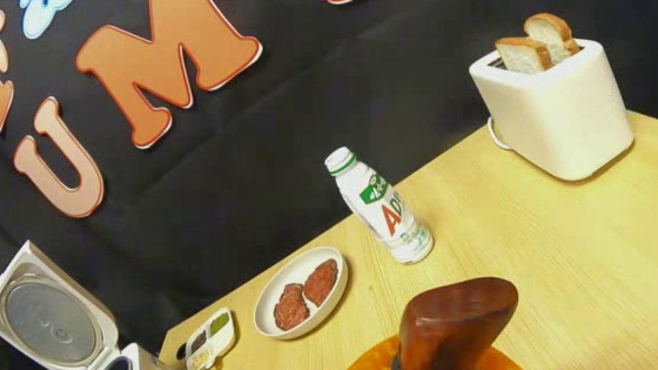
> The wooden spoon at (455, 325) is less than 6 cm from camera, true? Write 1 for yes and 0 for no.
0
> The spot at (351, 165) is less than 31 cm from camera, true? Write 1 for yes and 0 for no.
0
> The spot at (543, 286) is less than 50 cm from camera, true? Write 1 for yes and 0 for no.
1
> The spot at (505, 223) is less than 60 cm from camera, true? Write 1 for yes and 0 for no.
1
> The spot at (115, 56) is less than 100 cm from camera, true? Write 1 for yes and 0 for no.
1
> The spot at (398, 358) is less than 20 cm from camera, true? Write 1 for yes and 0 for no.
1
